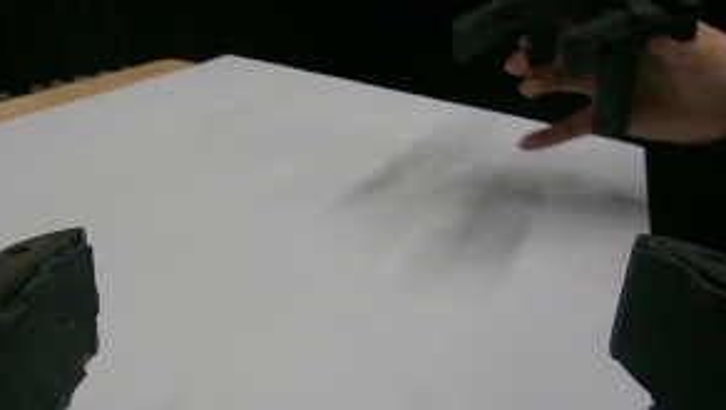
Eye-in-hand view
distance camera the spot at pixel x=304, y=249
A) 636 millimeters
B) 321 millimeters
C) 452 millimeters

B) 321 millimeters

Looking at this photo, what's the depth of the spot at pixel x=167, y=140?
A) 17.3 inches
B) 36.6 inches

A) 17.3 inches

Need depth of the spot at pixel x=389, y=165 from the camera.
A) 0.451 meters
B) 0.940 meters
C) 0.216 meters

A) 0.451 meters

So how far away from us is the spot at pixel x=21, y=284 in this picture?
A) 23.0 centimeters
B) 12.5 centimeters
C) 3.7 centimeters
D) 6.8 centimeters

D) 6.8 centimeters

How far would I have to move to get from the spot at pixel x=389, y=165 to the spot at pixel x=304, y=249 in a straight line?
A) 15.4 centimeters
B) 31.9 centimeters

A) 15.4 centimeters

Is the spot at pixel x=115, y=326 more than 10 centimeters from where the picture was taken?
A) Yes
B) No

A) Yes

